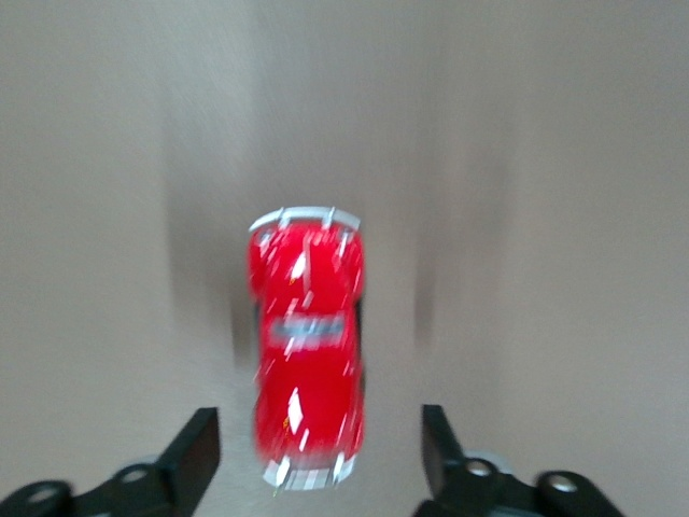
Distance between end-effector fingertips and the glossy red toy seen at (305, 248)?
approximately 7.0 cm

